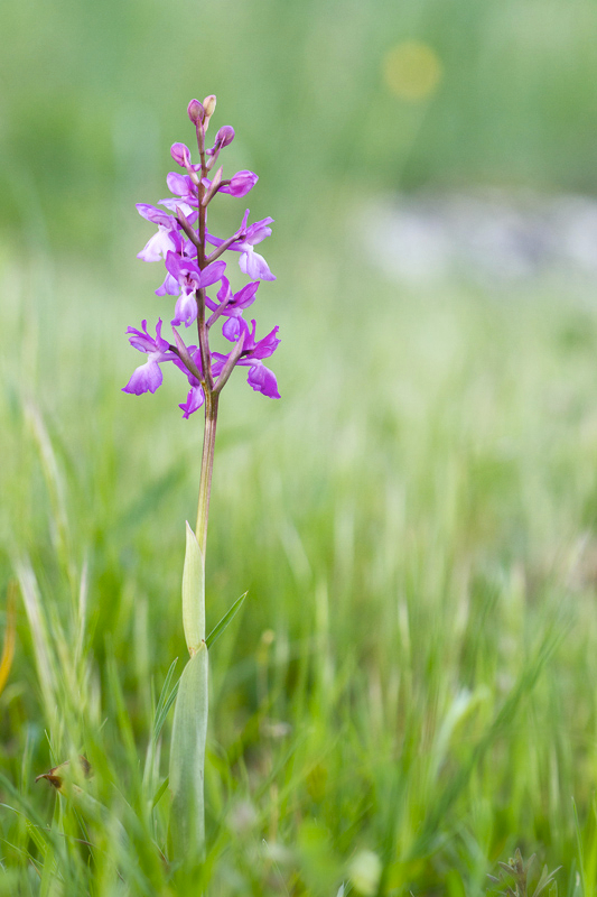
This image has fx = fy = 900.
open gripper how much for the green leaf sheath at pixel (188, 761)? 9 millimetres, roughly.
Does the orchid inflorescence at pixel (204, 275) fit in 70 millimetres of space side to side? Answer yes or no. yes
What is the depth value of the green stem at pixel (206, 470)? Somewhere near 245 millimetres.
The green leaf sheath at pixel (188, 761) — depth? Close to 242 millimetres.
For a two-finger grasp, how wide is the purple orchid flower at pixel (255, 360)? roughly 17 millimetres
